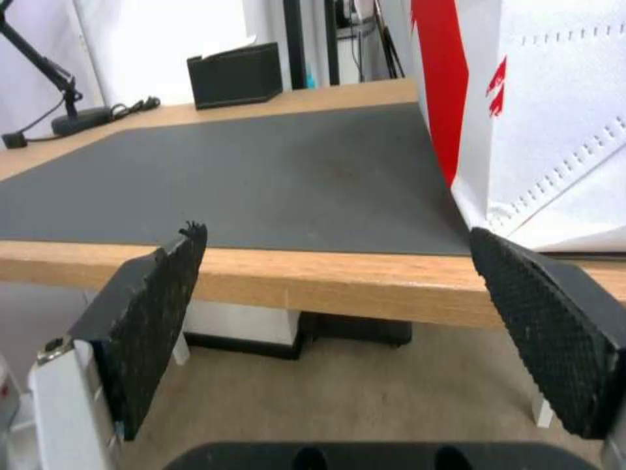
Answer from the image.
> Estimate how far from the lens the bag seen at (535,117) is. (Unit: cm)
Roughly 19.0 centimetres
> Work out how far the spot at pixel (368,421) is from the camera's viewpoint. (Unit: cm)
Roughly 101.0 centimetres
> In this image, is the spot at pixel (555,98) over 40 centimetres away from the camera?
No
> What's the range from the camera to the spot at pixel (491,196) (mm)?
Roughly 212 millimetres
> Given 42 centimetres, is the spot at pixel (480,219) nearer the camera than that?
Yes
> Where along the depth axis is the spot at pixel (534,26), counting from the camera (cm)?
Roughly 17.7 centimetres
